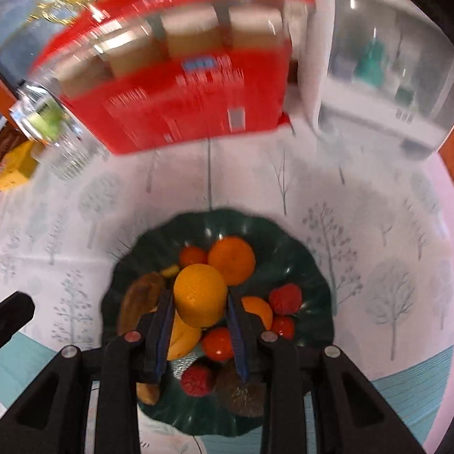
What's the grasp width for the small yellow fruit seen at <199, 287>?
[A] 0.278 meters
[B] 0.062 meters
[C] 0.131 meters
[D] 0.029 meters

[D]

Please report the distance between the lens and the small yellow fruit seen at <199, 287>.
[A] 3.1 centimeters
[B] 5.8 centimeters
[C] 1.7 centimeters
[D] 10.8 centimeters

[D]

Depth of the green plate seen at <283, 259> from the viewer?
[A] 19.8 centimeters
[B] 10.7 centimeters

[A]

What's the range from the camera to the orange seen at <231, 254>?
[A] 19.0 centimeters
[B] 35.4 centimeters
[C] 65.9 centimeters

[A]

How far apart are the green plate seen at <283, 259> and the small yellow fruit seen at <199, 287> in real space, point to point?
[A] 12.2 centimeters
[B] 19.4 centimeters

[A]

